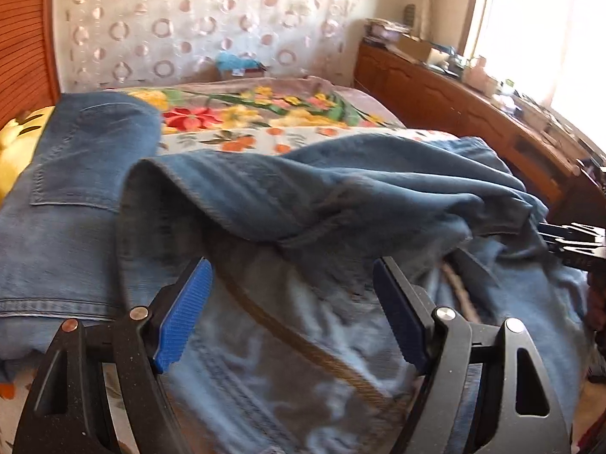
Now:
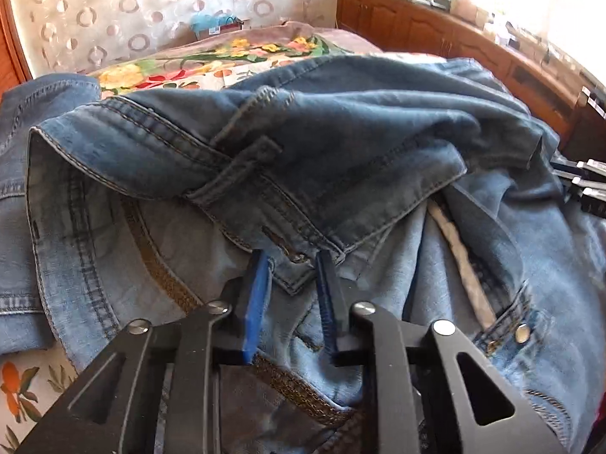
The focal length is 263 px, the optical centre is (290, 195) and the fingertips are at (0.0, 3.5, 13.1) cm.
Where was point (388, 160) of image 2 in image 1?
[421, 229]
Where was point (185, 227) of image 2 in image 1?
[266, 265]
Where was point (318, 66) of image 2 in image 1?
[363, 142]
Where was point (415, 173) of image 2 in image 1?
[437, 239]
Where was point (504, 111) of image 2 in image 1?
[503, 189]
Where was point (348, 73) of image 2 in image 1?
[386, 152]
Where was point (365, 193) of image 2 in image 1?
[404, 253]
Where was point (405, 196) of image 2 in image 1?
[430, 255]
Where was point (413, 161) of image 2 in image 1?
[436, 230]
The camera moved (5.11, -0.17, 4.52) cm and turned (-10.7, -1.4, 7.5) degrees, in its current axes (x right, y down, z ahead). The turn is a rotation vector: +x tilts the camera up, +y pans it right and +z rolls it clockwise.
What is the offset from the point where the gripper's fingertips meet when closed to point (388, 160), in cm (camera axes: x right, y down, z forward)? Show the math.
Match in image 1: (421, 229)
Lens distortion: too large to triangulate
Depth by eye ≈ 14.1 cm
Right of the camera ≈ 5.6 cm
Down from the camera ≈ -2.0 cm
From the fingertips = (right, down, depth) − fingertips = (5.6, -2.0, 14.1) − (0.0, 3.5, 13.1) = (5.6, -5.5, 1.0) cm
If I closed now, would that point be between the fingertips? no
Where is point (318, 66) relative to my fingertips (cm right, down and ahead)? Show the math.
Match in image 1: (363, 142)
Lens distortion: noticeable, but triangulation still works here
Without the rotation = (363, 142) rotated by (10.7, 1.4, -7.5) degrees = (363, 77)
Shift in x = 363 − 318 = 45 px
Pixels from centre = 363 − 290 = 73 px
Depth = (focal length × move right − pixels from centre × move ahead) ÷ shift = (263 × 5.11 − 73 × 4.52) ÷ 45 = (1343.93 − 329.96) ÷ 45 = 1013.97 ÷ 45 = 22.5 cm
Right of the camera ≈ 2.6 cm
Down from the camera ≈ -12.2 cm
From the fingertips = (right, down, depth) − fingertips = (2.6, -12.2, 22.5) − (0.0, 3.5, 13.1) = (2.6, -15.7, 9.4) cm
If I closed now, would that point be between the fingertips? no
